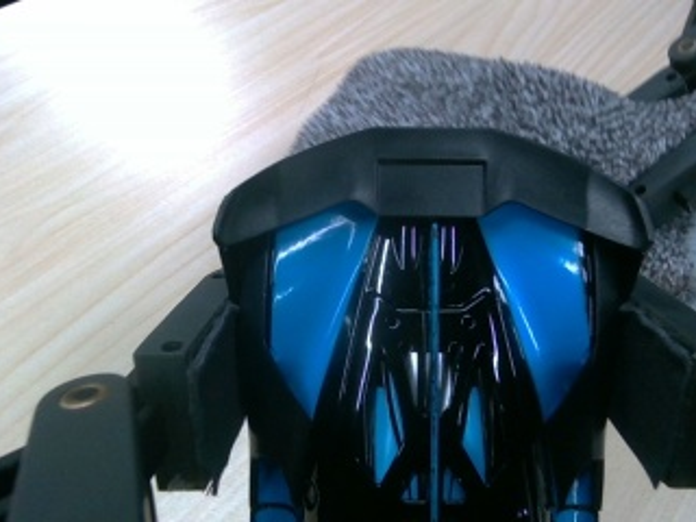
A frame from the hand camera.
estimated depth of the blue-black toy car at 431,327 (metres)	0.076
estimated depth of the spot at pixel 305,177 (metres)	0.077
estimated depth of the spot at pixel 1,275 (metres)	0.214
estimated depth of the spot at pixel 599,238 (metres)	0.073
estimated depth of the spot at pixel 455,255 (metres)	0.075
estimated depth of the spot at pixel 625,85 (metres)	0.285
